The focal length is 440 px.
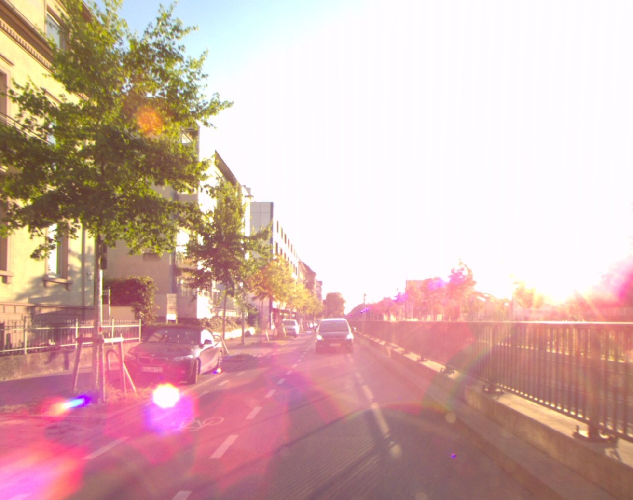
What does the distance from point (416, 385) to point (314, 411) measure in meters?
2.82

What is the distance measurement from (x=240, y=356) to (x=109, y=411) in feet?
34.0

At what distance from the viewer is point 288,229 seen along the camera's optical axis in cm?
7905

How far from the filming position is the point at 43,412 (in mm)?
7265

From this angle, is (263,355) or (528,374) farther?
(263,355)

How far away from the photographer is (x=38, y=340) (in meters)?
13.9

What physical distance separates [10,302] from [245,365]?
7.57 meters

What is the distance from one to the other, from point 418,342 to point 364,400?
3376mm

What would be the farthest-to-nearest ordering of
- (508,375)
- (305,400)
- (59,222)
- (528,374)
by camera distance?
(305,400), (59,222), (508,375), (528,374)

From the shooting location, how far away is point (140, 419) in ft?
24.4

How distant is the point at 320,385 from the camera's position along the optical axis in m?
10.9

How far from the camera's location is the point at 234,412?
25.8 ft

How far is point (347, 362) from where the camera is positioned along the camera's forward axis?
53.9 ft

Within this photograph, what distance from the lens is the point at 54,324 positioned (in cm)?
1478

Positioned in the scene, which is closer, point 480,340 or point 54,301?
point 480,340

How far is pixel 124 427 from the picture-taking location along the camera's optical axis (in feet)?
22.5

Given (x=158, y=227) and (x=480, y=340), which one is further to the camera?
(x=158, y=227)

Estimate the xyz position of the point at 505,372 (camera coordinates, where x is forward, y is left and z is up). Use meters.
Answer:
(5.65, -2.57, -1.65)

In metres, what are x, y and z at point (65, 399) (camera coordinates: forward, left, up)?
(8.52, 4.97, -2.98)

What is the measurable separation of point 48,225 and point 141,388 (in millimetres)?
4828

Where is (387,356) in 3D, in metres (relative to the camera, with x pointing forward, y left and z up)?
(16.30, -2.76, -4.13)

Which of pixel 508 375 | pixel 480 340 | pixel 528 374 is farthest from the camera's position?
pixel 480 340

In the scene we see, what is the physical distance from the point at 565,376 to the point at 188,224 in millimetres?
6675
